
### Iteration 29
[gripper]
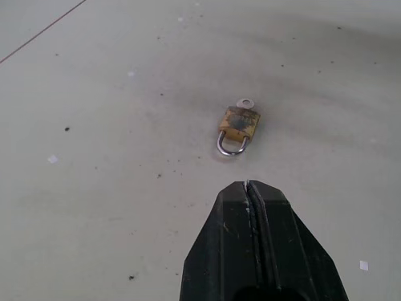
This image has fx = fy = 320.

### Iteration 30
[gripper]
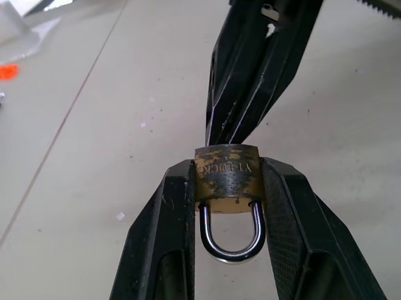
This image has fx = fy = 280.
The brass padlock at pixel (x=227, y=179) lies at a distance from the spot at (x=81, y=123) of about 237 mm.
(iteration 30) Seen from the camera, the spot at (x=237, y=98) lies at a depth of 100 mm.
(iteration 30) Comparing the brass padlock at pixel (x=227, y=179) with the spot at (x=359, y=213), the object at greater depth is the spot at (x=359, y=213).
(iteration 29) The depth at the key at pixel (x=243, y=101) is 241 mm.
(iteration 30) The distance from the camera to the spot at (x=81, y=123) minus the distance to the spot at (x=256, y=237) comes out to 200 mm.
